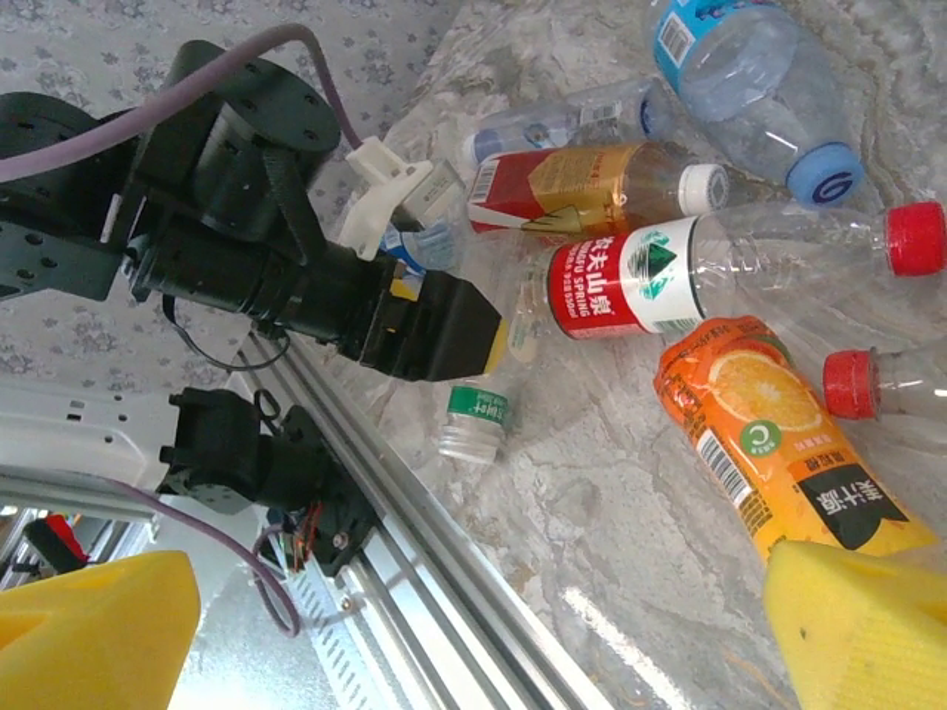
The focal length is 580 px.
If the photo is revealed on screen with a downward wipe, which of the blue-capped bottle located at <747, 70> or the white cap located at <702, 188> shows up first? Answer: the blue-capped bottle
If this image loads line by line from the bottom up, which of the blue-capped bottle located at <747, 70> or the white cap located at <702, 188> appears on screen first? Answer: the white cap
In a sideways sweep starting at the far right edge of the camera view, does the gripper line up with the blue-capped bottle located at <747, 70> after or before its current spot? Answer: before
